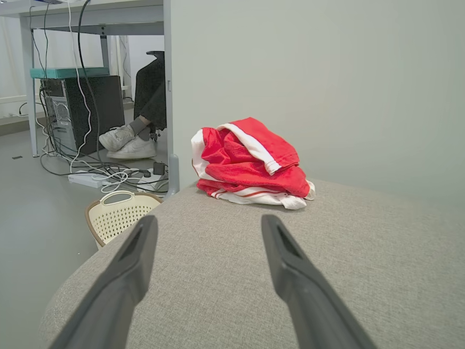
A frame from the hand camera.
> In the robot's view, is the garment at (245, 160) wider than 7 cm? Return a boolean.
true
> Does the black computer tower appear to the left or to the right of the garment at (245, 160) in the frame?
left
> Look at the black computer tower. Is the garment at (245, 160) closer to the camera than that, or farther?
closer
